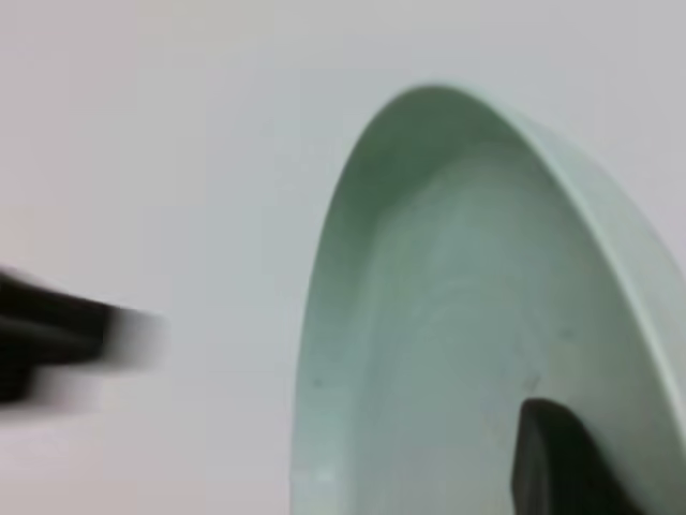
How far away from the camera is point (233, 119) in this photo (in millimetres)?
555

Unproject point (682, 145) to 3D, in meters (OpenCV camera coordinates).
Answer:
(0.237, -0.088, 0.444)

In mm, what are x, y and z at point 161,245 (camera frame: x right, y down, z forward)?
(-147, -27, 564)

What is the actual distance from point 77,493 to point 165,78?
0.39 m

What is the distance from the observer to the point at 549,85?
48.8 cm

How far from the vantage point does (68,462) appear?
0.62 metres

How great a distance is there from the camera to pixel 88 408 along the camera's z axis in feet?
2.01

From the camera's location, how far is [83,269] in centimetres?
57.6

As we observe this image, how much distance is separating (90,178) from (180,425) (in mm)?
235

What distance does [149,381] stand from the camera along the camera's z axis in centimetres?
60.0

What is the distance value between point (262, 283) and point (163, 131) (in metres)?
0.16

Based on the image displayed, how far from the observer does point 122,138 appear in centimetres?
57.5

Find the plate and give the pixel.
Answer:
[450,322]

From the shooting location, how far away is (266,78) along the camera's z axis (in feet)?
1.80

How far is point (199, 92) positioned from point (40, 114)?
0.505 ft
